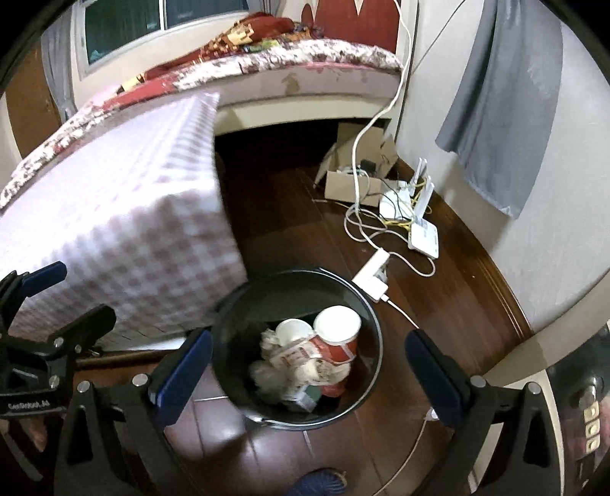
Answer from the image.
(1) Could you estimate how far the bed near (x=305, y=65) is from the camera? Round it.
Solution: 21 inches
(2) Which has more distance from the camera: the pink checked mattress near (x=114, y=229) or the black round trash bin near (x=376, y=355)?
Solution: The black round trash bin
(3) Estimate the camera's range to the red-and-white wrapper near (x=301, y=353). Round it.
Solution: 16 inches
(4) For this image, determine the depth of the cardboard box near (x=339, y=186). Round it.
Solution: 30 inches
(5) How far is the bed near (x=305, y=65) away from the pink checked mattress near (x=114, y=229)? Round it.
Solution: 29 inches
